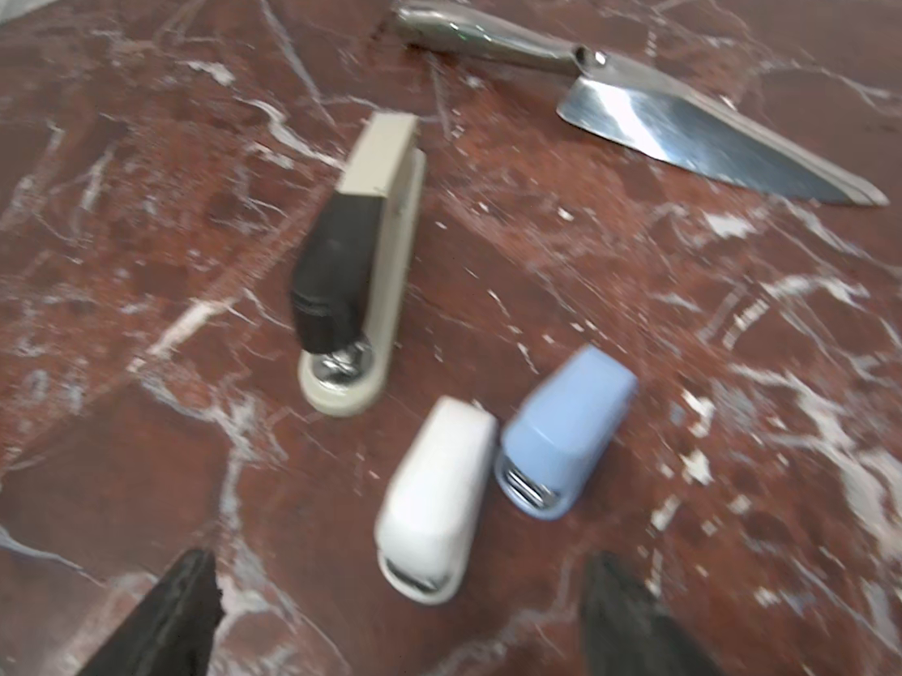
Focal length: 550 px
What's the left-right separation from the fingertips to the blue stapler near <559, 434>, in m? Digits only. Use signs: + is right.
+0.057

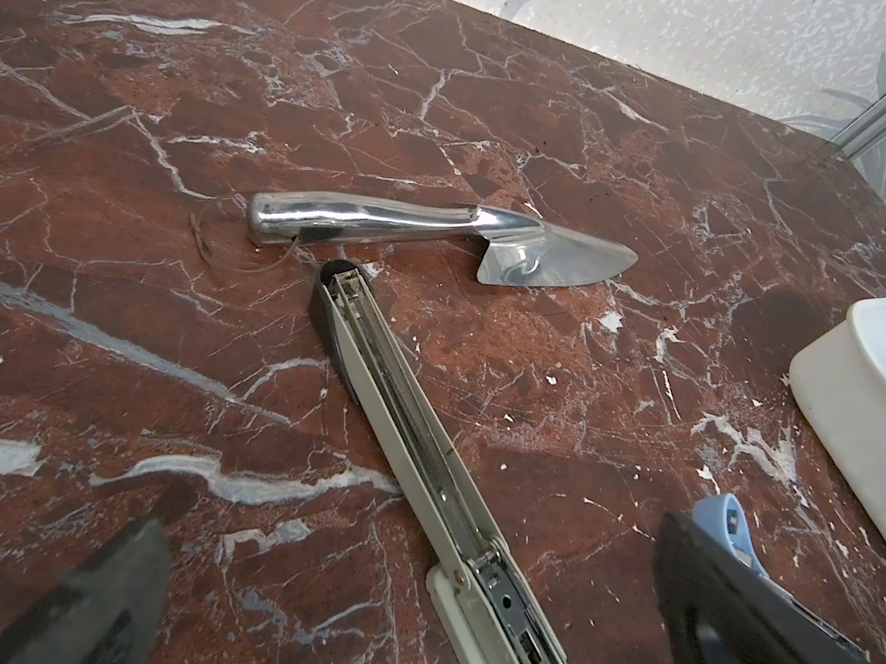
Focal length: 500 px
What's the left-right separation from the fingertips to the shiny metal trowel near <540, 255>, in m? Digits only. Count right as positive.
+0.092

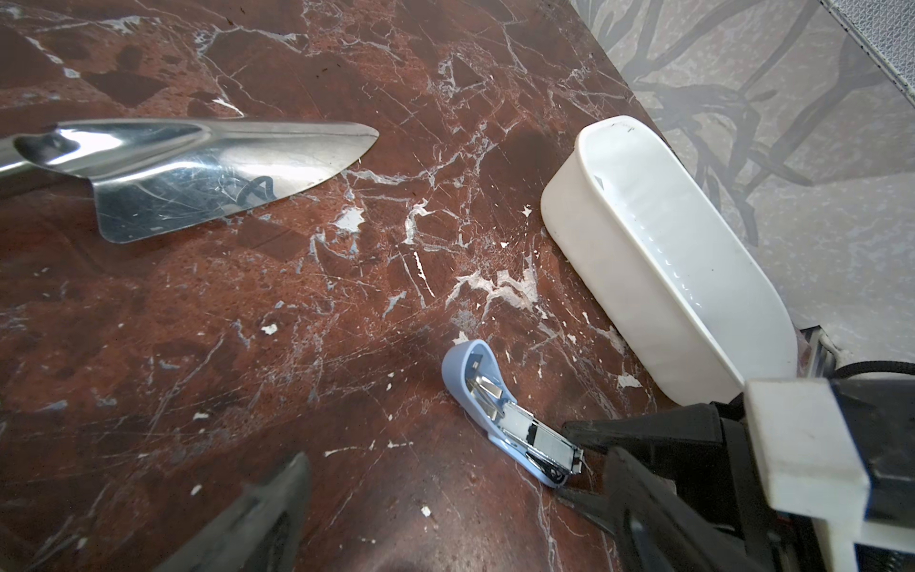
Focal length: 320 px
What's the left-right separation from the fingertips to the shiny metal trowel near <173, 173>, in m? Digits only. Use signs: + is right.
-0.128

